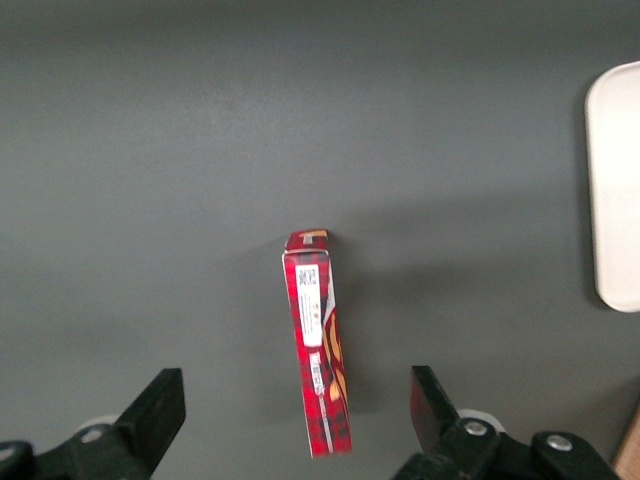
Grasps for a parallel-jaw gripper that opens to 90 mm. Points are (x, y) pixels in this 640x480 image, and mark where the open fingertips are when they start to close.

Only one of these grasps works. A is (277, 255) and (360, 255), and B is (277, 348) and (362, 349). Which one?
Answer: B

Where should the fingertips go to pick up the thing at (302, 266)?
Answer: [[289, 351], [350, 346]]

